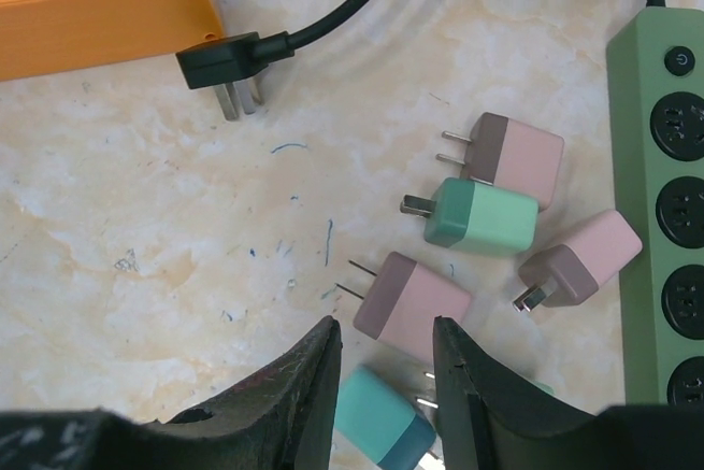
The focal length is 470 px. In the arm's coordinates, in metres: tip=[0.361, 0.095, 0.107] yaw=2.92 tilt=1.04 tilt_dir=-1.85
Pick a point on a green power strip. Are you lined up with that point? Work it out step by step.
Green power strip: at (678, 284)
Going straight down, the gripper lands at: (378, 329)
Offset right in the picture ≈ 0.147 m
Offset up in the picture ≈ 0.022 m
Picture right, in the arm's axes = (cos(yaw), sin(yaw)) = (cos(2.92), sin(2.92)) = (-0.976, 0.220)
Picture up, in the arm's axes = (-sin(yaw), cos(yaw)) = (-0.220, -0.976)
Move = offset right × picture right + offset up × picture up = 0.147 × (-0.976, 0.220) + 0.022 × (-0.220, -0.976) = (-0.148, 0.011) m
Target = tip + move = (0.361, 0.095) + (-0.148, 0.011) = (0.213, 0.106) m
Distance to move = √((-0.148)² + 0.011²) = 0.148 m
Lined up (within 0.02 m)? 0.148 ≥ 0.02, so no
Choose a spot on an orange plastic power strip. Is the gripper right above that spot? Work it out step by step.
Orange plastic power strip: at (14, 38)
Going straight down, the gripper lands at: (378, 329)
Offset right in the picture ≈ -0.164 m
Offset up in the picture ≈ 0.127 m
Picture right, in the arm's axes = (cos(yaw), sin(yaw)) = (cos(2.92), sin(2.92)) = (-0.976, 0.220)
Picture up, in the arm's axes = (-sin(yaw), cos(yaw)) = (-0.220, -0.976)
Move = offset right × picture right + offset up × picture up = -0.164 × (-0.976, 0.220) + 0.127 × (-0.220, -0.976) = (0.132, -0.160) m
Target = tip + move = (0.361, 0.095) + (0.132, -0.160) = (0.493, -0.065) m
Distance to move = √(0.132² + (-0.160)²) = 0.207 m
Lined up (within 0.02 m)? 0.207 ≥ 0.02, so no
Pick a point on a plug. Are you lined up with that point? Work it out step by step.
Plug: at (483, 217)
Going straight down, the gripper lands at: (378, 329)
Offset right in the picture ≈ 0.045 m
Offset up in the picture ≈ 0.049 m
Picture right, in the arm's axes = (cos(yaw), sin(yaw)) = (cos(2.92), sin(2.92)) = (-0.976, 0.220)
Picture up, in the arm's axes = (-sin(yaw), cos(yaw)) = (-0.220, -0.976)
Move = offset right × picture right + offset up × picture up = 0.045 × (-0.976, 0.220) + 0.049 × (-0.220, -0.976) = (-0.055, -0.038) m
Target = tip + move = (0.361, 0.095) + (-0.055, -0.038) = (0.306, 0.057) m
Distance to move = √((-0.055)² + (-0.038)²) = 0.067 m
Lined up (within 0.02 m)? 0.067 ≥ 0.02, so no
